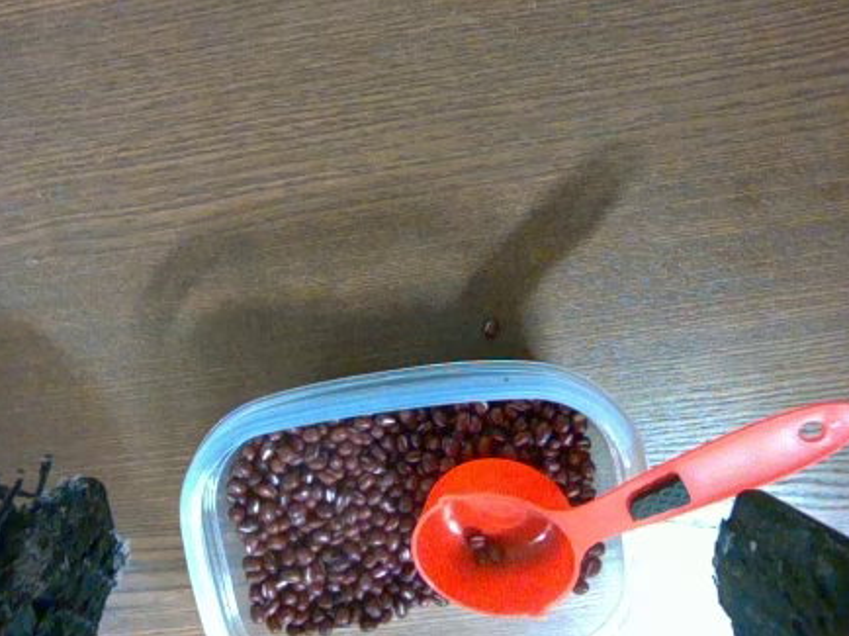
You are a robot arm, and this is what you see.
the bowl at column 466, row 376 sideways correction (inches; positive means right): 0.5
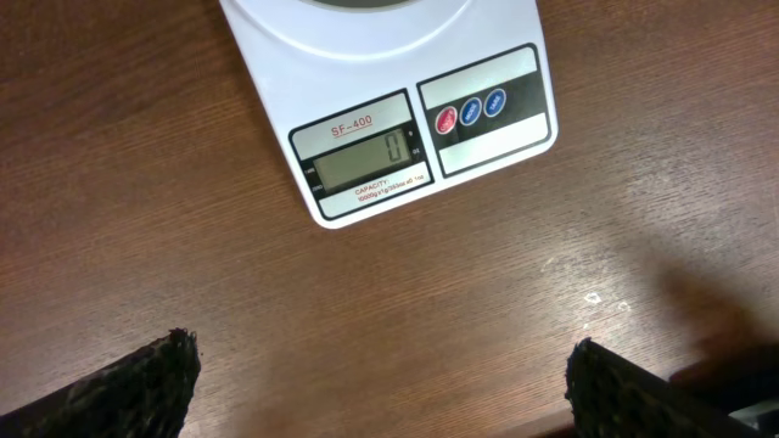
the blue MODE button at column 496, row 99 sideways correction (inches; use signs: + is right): 2.3
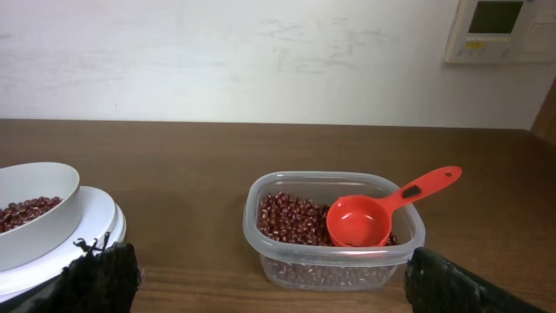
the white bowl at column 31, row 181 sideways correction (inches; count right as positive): -10.6
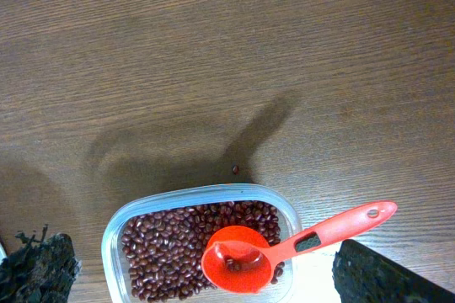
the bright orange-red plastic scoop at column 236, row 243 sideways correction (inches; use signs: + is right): 0.9
